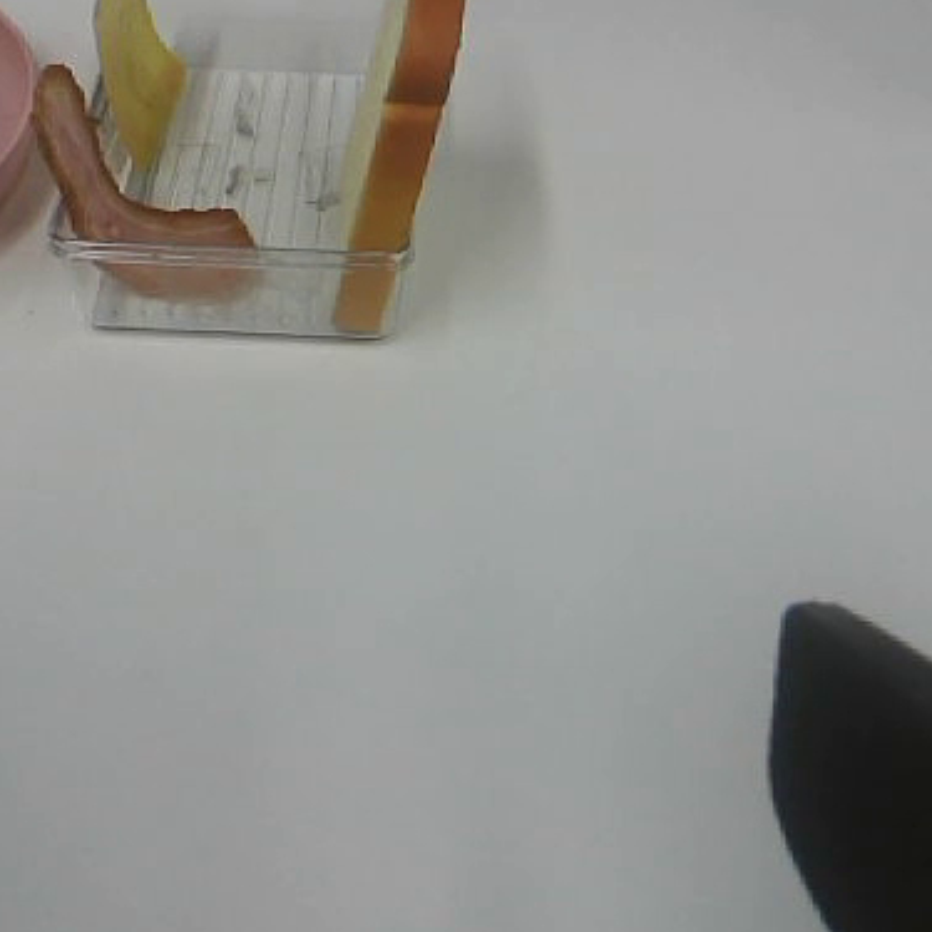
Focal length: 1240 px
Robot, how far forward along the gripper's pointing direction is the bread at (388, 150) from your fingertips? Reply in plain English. Only counting the approach direction, the bread at (388, 150) is forward of the fingertip plane by 30 cm.
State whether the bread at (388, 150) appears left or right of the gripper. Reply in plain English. With the gripper as reference, the bread at (388, 150) sits to the right.
